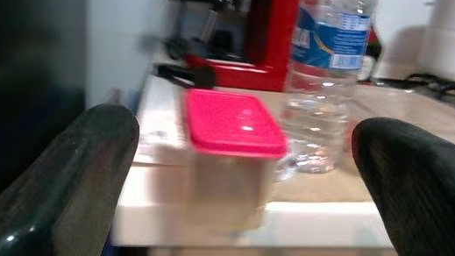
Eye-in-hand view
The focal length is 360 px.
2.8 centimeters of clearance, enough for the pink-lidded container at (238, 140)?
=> no
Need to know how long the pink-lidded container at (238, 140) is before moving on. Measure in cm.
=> 9.8 centimeters
